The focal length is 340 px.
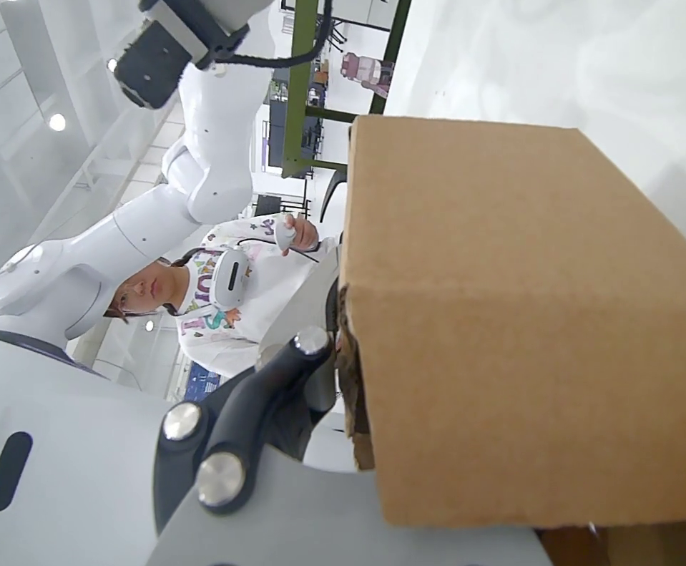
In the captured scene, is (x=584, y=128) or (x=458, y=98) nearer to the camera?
(x=584, y=128)

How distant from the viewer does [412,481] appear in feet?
0.191

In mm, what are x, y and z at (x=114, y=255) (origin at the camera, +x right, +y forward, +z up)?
(-330, 507, 41)

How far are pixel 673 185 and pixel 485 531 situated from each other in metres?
0.142

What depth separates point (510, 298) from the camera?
0.198 feet

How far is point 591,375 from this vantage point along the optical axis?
2.27 inches

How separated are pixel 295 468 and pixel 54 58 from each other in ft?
19.811

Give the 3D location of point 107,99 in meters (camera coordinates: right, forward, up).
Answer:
(-3.471, 4.800, 2.672)

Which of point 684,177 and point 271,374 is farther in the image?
point 684,177

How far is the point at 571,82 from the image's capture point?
0.160 meters

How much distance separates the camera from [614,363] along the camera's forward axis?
2.26 inches

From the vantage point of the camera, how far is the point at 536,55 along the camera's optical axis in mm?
185

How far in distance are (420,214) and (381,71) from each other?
3.237ft

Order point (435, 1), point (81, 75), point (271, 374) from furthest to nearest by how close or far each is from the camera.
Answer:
point (81, 75) > point (435, 1) > point (271, 374)

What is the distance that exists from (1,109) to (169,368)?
11.739ft

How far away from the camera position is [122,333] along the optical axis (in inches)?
178.70

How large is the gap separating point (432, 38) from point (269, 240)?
0.707 metres

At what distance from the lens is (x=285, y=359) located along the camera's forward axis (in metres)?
0.083

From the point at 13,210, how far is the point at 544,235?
566.0cm

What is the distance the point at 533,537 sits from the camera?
56mm

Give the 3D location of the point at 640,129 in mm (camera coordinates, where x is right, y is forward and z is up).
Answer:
(128, 124, 65)

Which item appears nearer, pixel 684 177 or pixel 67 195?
pixel 684 177

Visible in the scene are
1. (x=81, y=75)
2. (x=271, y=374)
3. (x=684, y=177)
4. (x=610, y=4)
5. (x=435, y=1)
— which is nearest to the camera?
(x=271, y=374)
